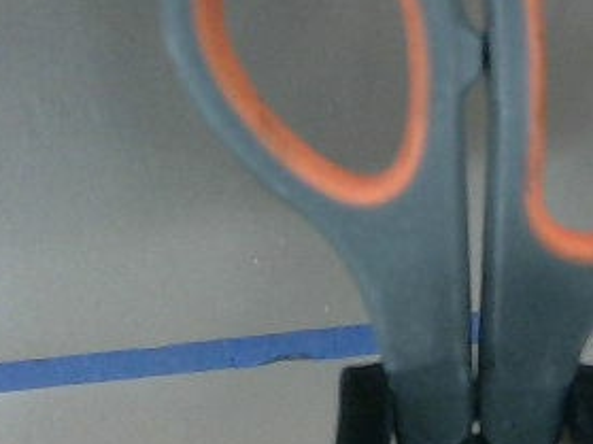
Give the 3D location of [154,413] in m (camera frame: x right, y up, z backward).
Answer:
(-0.045, -0.061, -0.322)

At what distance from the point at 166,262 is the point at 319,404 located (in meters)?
0.065

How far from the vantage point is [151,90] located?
30.6 cm

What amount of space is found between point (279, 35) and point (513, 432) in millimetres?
180

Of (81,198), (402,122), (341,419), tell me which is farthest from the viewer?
(81,198)

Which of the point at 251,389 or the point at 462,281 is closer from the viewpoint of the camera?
the point at 462,281

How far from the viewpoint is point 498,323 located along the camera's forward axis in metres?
0.140

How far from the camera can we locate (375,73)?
0.293 metres

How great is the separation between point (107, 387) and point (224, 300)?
0.158 feet

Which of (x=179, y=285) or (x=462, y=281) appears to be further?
(x=179, y=285)

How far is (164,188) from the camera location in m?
0.310

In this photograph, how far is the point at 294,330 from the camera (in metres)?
0.311

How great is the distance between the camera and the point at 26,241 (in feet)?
1.048

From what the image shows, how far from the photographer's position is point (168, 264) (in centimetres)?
31.3

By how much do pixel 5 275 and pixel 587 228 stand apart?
0.182 meters

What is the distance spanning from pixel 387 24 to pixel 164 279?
0.345 feet

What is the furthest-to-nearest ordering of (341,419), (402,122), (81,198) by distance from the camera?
(81,198), (402,122), (341,419)

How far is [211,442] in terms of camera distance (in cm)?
31.9

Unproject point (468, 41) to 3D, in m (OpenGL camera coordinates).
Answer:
(0.024, 0.025, -0.135)

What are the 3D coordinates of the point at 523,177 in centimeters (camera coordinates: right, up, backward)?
(3.2, 0.6, -13.7)

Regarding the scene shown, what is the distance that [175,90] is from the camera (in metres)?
0.304

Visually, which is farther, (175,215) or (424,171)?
(175,215)

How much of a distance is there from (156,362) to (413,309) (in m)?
0.193
